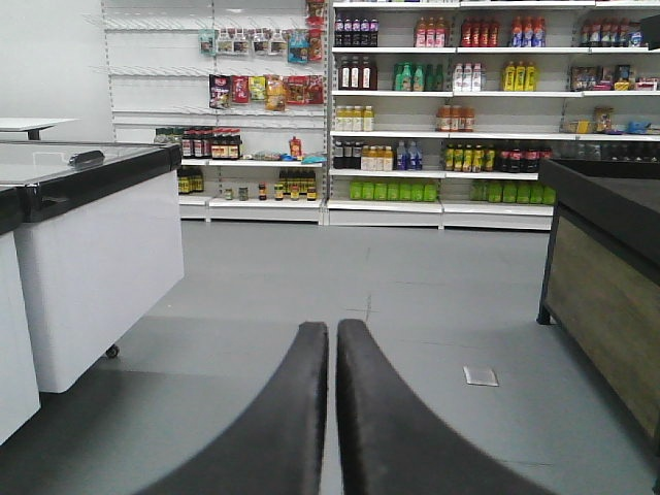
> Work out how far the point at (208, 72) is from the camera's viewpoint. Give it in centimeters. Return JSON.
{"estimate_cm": 404}
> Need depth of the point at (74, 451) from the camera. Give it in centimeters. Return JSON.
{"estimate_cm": 149}
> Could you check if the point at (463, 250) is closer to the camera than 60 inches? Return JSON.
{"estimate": false}
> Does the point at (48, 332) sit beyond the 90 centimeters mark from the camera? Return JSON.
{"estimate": true}
